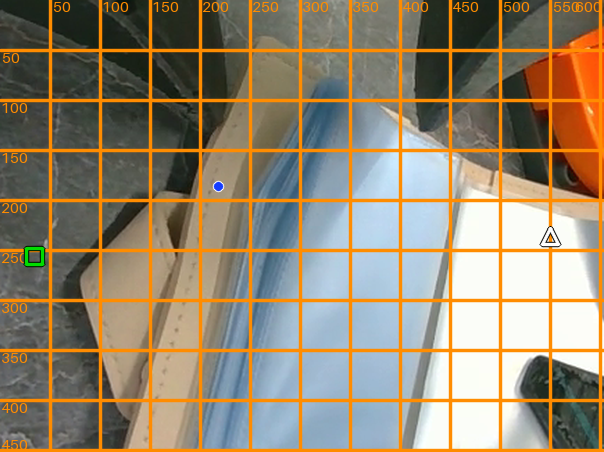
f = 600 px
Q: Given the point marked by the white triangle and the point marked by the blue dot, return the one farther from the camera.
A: the point marked by the white triangle
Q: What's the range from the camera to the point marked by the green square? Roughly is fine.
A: about 134 mm
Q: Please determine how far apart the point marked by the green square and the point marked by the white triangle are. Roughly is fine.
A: about 153 mm
